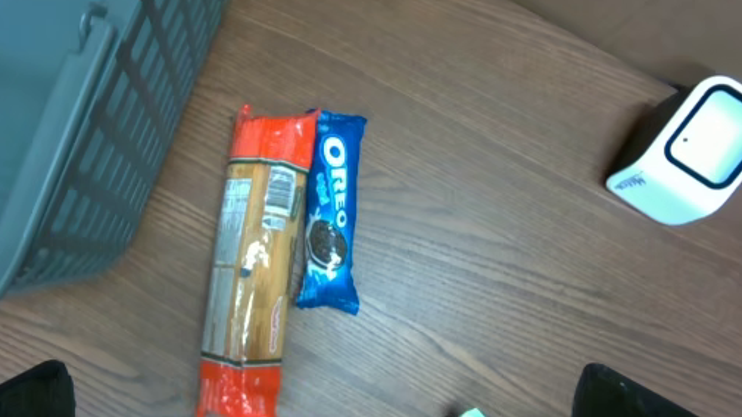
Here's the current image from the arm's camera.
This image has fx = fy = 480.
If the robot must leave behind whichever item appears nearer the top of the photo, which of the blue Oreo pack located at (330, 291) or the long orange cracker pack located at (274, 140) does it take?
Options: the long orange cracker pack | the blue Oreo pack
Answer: the blue Oreo pack
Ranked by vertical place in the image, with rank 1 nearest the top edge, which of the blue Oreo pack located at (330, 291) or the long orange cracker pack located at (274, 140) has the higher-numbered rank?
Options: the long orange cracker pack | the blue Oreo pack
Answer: the blue Oreo pack
